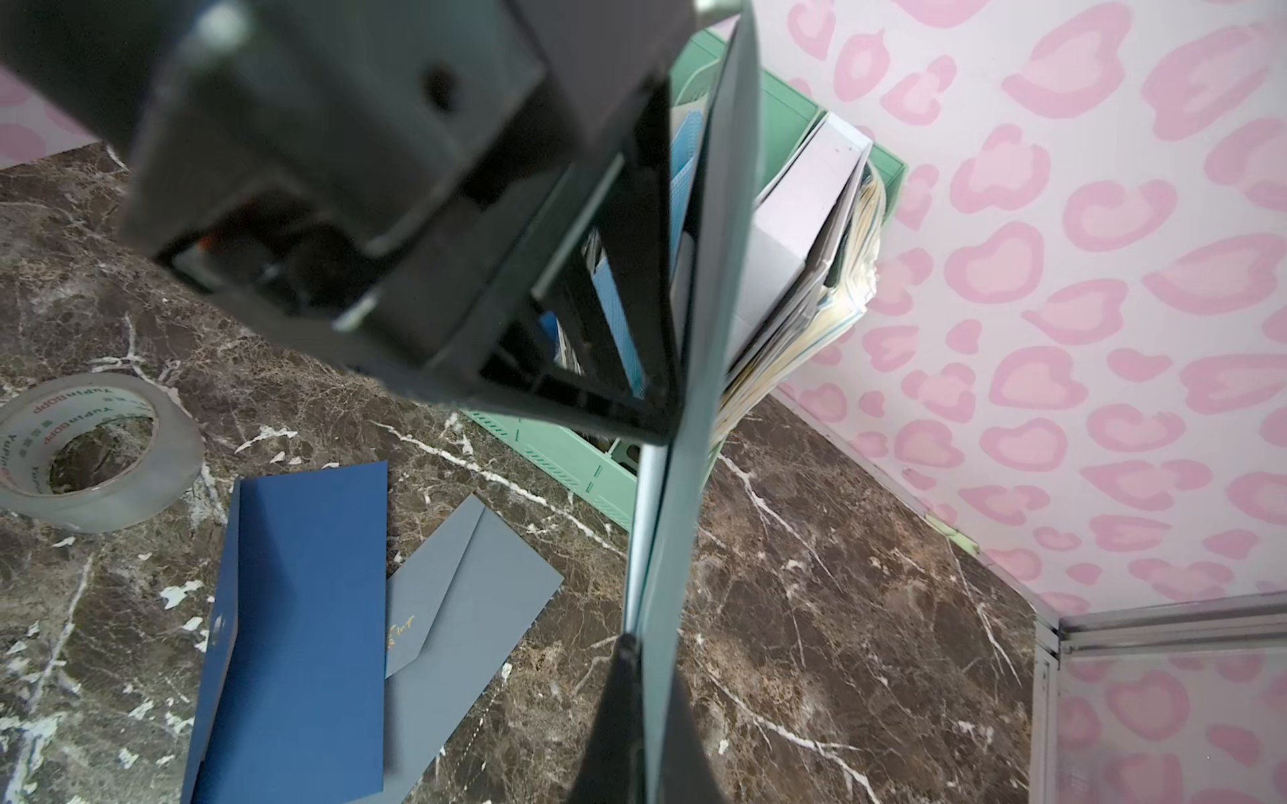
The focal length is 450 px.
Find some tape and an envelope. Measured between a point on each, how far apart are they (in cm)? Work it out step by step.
Tape: pixel (118, 506), depth ≈ 31.1 cm
Envelope: pixel (471, 590), depth ≈ 37.3 cm
Difference across the image ≈ 23.5 cm
Depth difference = 37.3 - 31.1 = 6.2 cm
Total distance = sqrt(difference across the image^2 + depth difference^2) = sqrt(23.5^2 + 6.2^2) = 24.3 cm
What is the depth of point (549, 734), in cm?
34.6
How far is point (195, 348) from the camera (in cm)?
39.7
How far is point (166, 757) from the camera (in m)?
0.282
